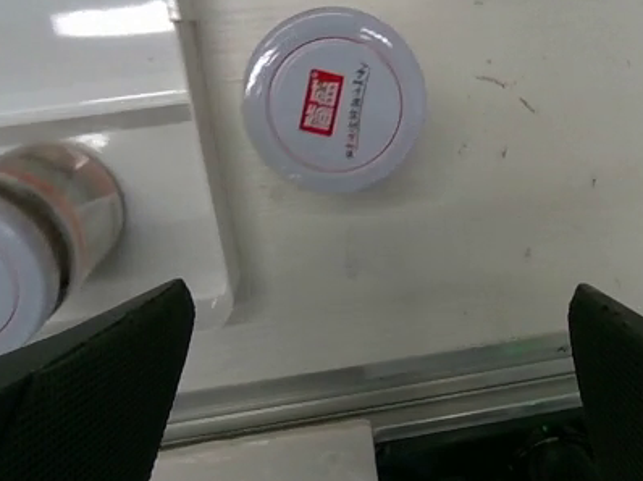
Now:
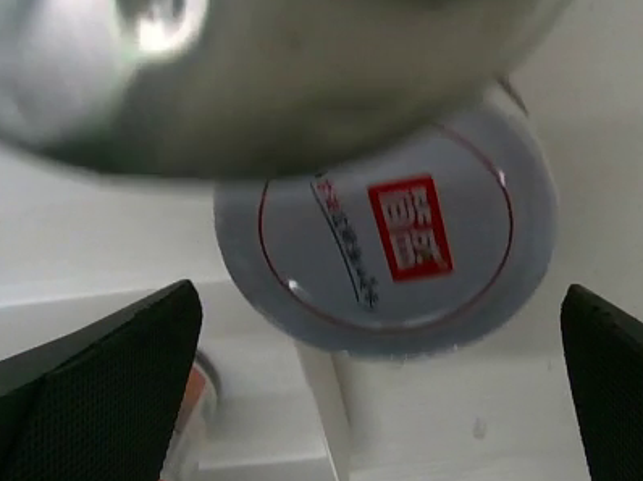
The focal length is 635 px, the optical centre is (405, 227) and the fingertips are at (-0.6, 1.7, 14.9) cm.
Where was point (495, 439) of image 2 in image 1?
[364, 282]
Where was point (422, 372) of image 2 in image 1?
[303, 199]
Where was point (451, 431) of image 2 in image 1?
[329, 269]
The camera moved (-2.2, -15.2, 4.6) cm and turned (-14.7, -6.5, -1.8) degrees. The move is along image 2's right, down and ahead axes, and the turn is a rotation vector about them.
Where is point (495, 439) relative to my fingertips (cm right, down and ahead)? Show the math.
Match in image 1: (364, 282)
Lens distortion: small
Corrected for the turn = (364, 282) rotated by (14.7, 6.5, 1.8) degrees = (437, 118)
Parallax in y = 118 - 439 = -321 px
Pixels from centre = 118 - 227 = -109 px
Depth = (focal length · move down - pixels from centre · move ahead) / parallax = (635 · (-15.2) - (-109) · 4.6) / (-321) = (-9652 - (-501.4)) / (-321) = -9150.6 / (-321) = 28.5 cm
Right of the camera = (x - centre x) · depth / focal length = (495 - 405) · 28.5 / 635 = 4.0 cm
Down from the camera = (y - centre y) · depth / focal length = (439 - 227) · 28.5 / 635 = 9.5 cm
Offset = (right, down, depth) - fingertips = (4.0, 9.5, 28.5) - (-0.6, 1.7, 14.9) = (4.6, 7.8, 13.6) cm
Between the fingers? no
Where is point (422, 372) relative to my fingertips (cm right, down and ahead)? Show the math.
Match in image 1: (303, 199)
Lens distortion: small
Corrected for the turn = (303, 199) rotated by (14.7, 6.5, 1.8) degrees = (377, 29)
Parallax in y = 29 - 372 = -343 px
Pixels from centre = 29 - 227 = -198 px
Depth = (focal length · move down - pixels from centre · move ahead) / parallax = (635 · (-15.2) - (-198) · 4.6) / (-343) = (-9652 - (-910.8)) / (-343) = -8741.2 / (-343) = 25.5 cm
Right of the camera = (x - centre x) · depth / focal length = (422 - 405) · 25.5 / 635 = 0.7 cm
Down from the camera = (y - centre y) · depth / focal length = (372 - 227) · 25.5 / 635 = 5.8 cm
Offset = (right, down, depth) - fingertips = (0.7, 5.8, 25.5) - (-0.6, 1.7, 14.9) = (1.3, 4.1, 10.6) cm
Between the fingers? no
